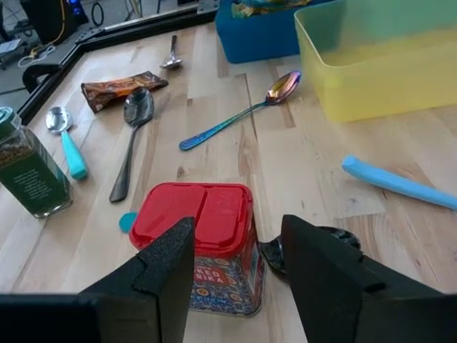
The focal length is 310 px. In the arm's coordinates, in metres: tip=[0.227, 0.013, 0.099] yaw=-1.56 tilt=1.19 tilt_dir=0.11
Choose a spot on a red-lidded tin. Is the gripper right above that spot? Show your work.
Red-lidded tin: at (229, 265)
Going straight down, the gripper lands: below the picture
Error right in the picture ≈ -0.013 m
Error up in the picture ≈ 0.018 m
Picture right, in the arm's axes = (cos(yaw), sin(yaw)) = (cos(-1.56), sin(-1.56)) = (0.011, -1.000)
Picture up, in the arm's axes = (-sin(yaw), cos(yaw)) = (1.000, 0.011)
Move = error right × picture right + error up × picture up = -0.013 × (0.011, -1.000) + 0.018 × (1.000, 0.011) = (0.018, 0.013) m
New position = tip + move = (0.227, 0.013) + (0.018, 0.013) = (0.245, 0.026) m
Length of the move = √(0.018² + 0.013²) = 0.022 m
Lined up (within 0.02 m)? 0.022 ≥ 0.02, so no
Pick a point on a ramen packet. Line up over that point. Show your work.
Ramen packet: at (100, 91)
Going straight down, the gripper lands: below the picture
Error right in the picture ≈ -0.197 m
Error up in the picture ≈ 0.348 m
Picture right, in the arm's axes = (cos(yaw), sin(yaw)) = (cos(-1.56), sin(-1.56)) = (0.011, -1.000)
Picture up, in the arm's axes = (-sin(yaw), cos(yaw)) = (1.000, 0.011)
Move = error right × picture right + error up × picture up = -0.197 × (0.011, -1.000) + 0.348 × (1.000, 0.011) = (0.346, 0.201) m
New position = tip + move = (0.227, 0.013) + (0.346, 0.201) = (0.573, 0.214) m
Length of the move = √(0.346² + 0.201²) = 0.400 m
Lined up already (within 0.02 m)? 0.400 ≥ 0.02, so no
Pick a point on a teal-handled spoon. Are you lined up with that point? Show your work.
Teal-handled spoon: at (282, 89)
Going straight down, the gripper lands: below the picture
Error right in the picture ≈ 0.054 m
Error up in the picture ≈ 0.277 m
Picture right, in the arm's axes = (cos(yaw), sin(yaw)) = (cos(-1.56), sin(-1.56)) = (0.011, -1.000)
Picture up, in the arm's axes = (-sin(yaw), cos(yaw)) = (1.000, 0.011)
Move = error right × picture right + error up × picture up = 0.054 × (0.011, -1.000) + 0.277 × (1.000, 0.011) = (0.278, -0.051) m
New position = tip + move = (0.227, 0.013) + (0.278, -0.051) = (0.505, -0.038) m
Length of the move = √(0.278² + (-0.051)²) = 0.283 m
Lined up (within 0.02 m)? 0.283 ≥ 0.02, so no
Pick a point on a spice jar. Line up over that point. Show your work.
Spice jar: at (18, 160)
Going straight down, the gripper lands: below the picture
Error right in the picture ≈ -0.200 m
Error up in the picture ≈ 0.145 m
Picture right, in the arm's axes = (cos(yaw), sin(yaw)) = (cos(-1.56), sin(-1.56)) = (0.011, -1.000)
Picture up, in the arm's axes = (-sin(yaw), cos(yaw)) = (1.000, 0.011)
Move = error right × picture right + error up × picture up = -0.200 × (0.011, -1.000) + 0.145 × (1.000, 0.011) = (0.143, 0.202) m
New position = tip + move = (0.227, 0.013) + (0.143, 0.202) = (0.370, 0.215) m
Length of the move = √(0.143² + 0.202²) = 0.247 m
Lined up already (within 0.02 m)? 0.247 ≥ 0.02, so no
